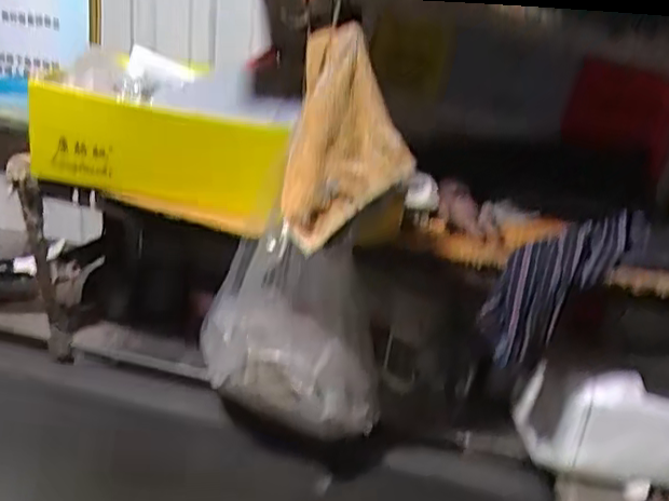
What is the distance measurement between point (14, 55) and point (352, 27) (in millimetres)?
640

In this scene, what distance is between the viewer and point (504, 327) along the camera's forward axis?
79.3 cm

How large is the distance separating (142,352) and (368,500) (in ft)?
1.28

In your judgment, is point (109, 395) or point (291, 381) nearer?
point (291, 381)

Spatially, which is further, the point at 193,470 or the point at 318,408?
the point at 193,470

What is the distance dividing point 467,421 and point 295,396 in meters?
0.33

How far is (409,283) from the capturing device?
3.179ft

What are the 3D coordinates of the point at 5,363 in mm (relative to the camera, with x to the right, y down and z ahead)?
(-467, 160, 972)

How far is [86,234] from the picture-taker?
1.06 metres

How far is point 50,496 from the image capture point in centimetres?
83.8

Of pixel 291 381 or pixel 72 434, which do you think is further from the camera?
pixel 72 434

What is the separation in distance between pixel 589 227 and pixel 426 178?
0.21 metres

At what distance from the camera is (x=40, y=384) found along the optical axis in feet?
3.04

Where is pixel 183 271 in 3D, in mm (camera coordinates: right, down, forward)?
(-224, 31, 1016)

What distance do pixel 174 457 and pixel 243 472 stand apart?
0.10m

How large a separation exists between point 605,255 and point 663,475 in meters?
0.29

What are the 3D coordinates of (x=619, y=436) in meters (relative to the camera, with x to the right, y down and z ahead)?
(0.355, 0.232, 0.851)

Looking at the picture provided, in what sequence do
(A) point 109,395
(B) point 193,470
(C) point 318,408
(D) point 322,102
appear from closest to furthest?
(D) point 322,102 → (C) point 318,408 → (B) point 193,470 → (A) point 109,395

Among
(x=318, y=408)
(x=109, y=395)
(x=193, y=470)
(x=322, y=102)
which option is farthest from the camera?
(x=109, y=395)

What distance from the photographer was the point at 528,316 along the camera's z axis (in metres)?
0.78

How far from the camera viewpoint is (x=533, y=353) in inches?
31.94

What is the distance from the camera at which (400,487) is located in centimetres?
83.6

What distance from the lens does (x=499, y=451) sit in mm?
949
